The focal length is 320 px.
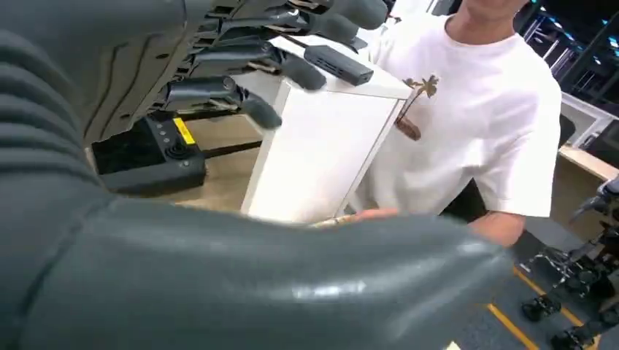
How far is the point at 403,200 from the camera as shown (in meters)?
0.724

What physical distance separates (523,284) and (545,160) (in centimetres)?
193.6

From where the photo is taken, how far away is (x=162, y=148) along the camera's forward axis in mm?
420

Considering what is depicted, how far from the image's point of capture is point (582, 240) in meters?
2.339

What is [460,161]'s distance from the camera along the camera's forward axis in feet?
2.079

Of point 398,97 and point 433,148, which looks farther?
point 433,148

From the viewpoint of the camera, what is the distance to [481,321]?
168.5 cm

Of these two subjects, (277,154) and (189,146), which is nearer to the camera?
(277,154)

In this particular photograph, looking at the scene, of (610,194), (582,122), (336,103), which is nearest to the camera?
(336,103)

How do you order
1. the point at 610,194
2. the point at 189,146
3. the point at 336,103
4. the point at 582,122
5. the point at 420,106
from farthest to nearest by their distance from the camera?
1. the point at 582,122
2. the point at 610,194
3. the point at 420,106
4. the point at 189,146
5. the point at 336,103

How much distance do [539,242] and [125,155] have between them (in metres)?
3.097

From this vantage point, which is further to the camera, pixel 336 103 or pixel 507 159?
pixel 507 159

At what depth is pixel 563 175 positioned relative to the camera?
7.446 ft

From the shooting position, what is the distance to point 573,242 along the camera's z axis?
7.852ft

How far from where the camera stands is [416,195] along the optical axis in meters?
0.702

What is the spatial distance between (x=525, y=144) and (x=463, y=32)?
0.758 feet

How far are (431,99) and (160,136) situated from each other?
503mm

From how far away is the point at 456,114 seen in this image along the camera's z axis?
1.999ft

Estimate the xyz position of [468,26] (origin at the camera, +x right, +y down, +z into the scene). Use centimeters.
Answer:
(28.8, -27.0, 56.4)

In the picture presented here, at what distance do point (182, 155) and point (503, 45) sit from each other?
571 millimetres

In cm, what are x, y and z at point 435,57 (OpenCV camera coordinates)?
(24.8, -23.5, 61.7)

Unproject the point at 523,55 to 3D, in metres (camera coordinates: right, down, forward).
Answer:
(0.381, -0.217, 0.558)

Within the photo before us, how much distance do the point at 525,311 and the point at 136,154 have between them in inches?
87.39
